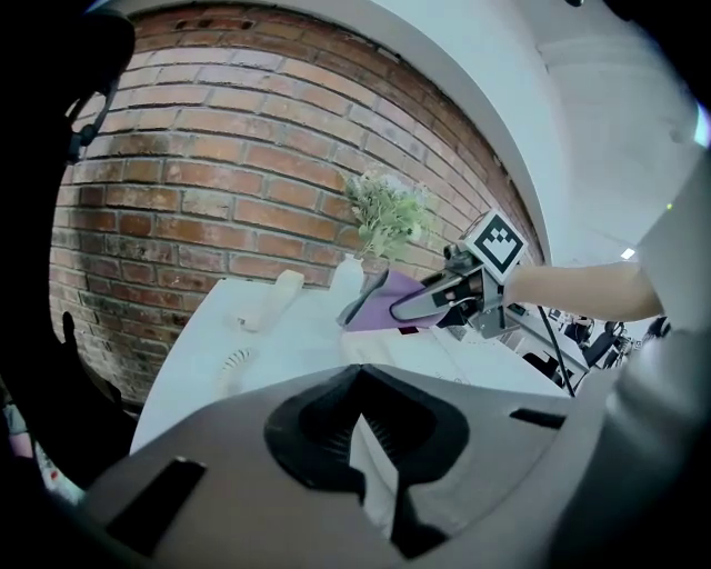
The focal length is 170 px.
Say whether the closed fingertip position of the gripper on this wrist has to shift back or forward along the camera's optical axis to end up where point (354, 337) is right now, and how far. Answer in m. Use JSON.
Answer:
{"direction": "forward", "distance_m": 0.082}

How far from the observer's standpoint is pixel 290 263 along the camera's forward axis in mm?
384

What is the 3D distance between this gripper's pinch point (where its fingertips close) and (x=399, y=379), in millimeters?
30

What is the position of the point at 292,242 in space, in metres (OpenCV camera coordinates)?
(-0.148, -0.093, 0.367)

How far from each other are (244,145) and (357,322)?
0.405 metres

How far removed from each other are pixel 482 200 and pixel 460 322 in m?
0.638

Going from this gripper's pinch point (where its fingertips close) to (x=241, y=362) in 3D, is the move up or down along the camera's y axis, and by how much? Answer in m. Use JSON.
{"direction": "down", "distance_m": 0.038}

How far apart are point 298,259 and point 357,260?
15.6 cm

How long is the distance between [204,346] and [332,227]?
34.0 centimetres

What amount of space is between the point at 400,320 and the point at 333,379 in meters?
0.160

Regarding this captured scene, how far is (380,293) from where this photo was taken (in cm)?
22.5

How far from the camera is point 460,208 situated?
53.3 cm

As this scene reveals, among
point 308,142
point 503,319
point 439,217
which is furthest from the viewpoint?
point 439,217

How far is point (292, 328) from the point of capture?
26.4 cm

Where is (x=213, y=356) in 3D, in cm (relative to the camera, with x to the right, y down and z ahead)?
(-17.4, 8.9, 15.9)

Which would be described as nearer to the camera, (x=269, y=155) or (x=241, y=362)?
(x=241, y=362)

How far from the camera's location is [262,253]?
0.349 metres

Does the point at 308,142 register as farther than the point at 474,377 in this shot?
Yes

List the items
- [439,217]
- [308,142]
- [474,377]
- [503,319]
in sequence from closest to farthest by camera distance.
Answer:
[503,319], [474,377], [308,142], [439,217]

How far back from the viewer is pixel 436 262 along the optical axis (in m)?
0.585

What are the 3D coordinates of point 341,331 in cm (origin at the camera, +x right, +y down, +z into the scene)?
(-2.8, 8.8, 29.8)

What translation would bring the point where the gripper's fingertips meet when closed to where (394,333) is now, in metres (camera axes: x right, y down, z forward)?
(0.042, 0.013, 0.101)

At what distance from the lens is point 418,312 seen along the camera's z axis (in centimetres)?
21.0

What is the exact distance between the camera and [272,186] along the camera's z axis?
0.990 ft

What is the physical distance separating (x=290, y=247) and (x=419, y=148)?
447mm

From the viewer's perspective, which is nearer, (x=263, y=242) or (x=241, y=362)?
(x=241, y=362)

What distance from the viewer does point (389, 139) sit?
0.347 m
